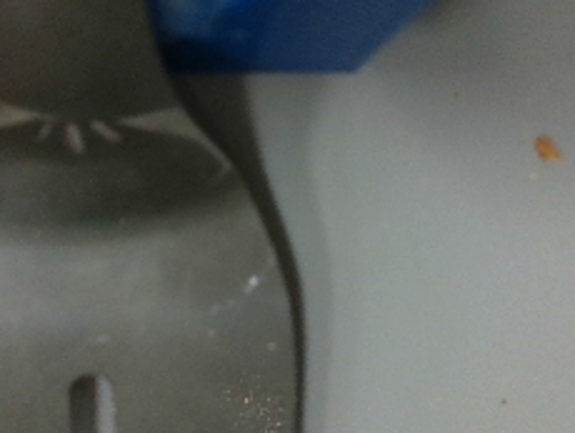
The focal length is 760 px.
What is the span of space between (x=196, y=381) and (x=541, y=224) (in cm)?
4.1

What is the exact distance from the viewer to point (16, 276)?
0.074 metres

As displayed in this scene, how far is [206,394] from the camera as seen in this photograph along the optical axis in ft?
0.263

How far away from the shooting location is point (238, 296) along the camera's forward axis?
7.9 cm

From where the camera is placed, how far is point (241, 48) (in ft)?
0.234

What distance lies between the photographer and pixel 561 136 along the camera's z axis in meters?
0.082

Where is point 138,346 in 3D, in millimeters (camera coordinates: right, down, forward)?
(-15, 13, 78)

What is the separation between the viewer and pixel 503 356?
8.8 centimetres

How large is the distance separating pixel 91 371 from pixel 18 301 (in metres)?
0.010

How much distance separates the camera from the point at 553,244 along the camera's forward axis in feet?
0.280

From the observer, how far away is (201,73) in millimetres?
76

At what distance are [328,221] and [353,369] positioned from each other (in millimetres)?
18

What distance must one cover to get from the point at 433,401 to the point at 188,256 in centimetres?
3.4

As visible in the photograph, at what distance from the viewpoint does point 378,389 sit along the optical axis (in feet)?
0.285

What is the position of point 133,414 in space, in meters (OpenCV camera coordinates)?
(-0.016, 0.020, 0.079)

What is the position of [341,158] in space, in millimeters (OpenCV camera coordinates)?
(6, -6, 80)

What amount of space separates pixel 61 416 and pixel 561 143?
5.9cm
